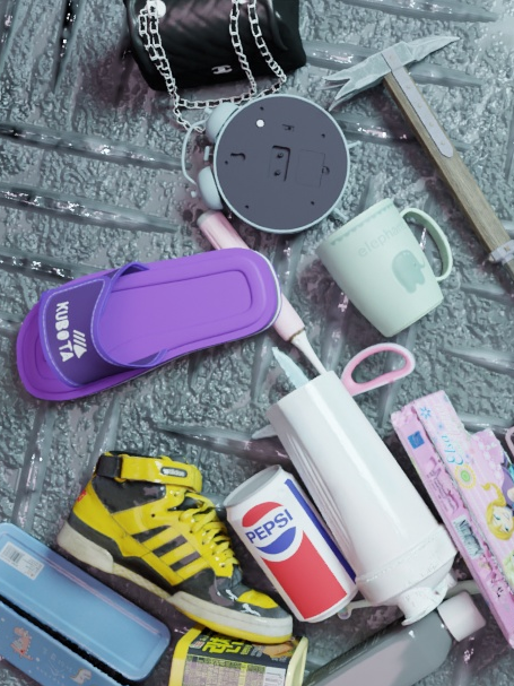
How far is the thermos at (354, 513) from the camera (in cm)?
90.9
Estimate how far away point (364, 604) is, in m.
0.951
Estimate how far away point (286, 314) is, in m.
0.957
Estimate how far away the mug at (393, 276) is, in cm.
93.6
